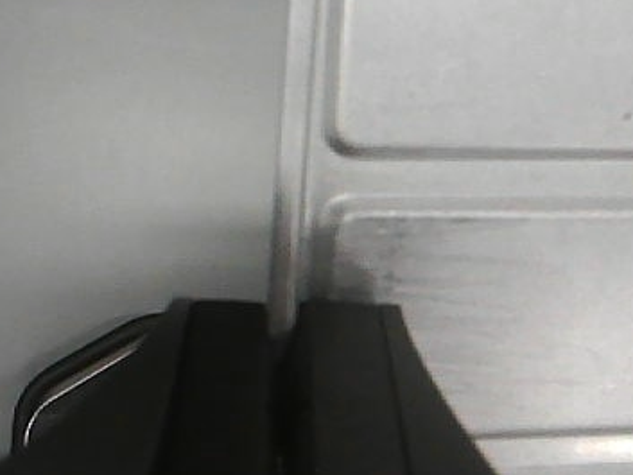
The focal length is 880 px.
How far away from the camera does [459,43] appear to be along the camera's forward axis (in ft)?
0.45

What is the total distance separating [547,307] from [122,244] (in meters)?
0.89

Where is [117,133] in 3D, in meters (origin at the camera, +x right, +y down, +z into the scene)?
(-0.228, -0.119, 0.998)

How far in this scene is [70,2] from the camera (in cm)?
97.4

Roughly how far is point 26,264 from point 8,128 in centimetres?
15.5

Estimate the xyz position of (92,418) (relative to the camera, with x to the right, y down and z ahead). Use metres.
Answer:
(-0.021, 0.017, 0.085)

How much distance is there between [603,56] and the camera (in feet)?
0.47

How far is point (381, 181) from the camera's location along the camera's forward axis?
0.14 metres

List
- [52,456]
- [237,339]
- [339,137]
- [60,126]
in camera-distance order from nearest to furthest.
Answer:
1. [52,456]
2. [237,339]
3. [339,137]
4. [60,126]

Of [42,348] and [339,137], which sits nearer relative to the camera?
[339,137]

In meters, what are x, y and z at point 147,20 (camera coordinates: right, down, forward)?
(-0.194, -0.250, 0.995)

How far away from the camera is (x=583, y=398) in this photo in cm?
16.1

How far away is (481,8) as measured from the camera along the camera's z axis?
137mm

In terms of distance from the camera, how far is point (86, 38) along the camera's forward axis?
3.220ft

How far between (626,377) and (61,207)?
2.948 feet

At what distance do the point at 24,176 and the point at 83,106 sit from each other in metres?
0.10

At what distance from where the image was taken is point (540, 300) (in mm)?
155

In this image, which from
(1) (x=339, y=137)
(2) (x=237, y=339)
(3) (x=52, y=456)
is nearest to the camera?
(3) (x=52, y=456)

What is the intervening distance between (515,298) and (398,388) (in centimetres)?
6.1

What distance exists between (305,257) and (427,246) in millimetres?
21

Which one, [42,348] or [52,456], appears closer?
[52,456]

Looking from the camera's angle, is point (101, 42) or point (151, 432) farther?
point (101, 42)

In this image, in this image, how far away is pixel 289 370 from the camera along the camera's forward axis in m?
0.11
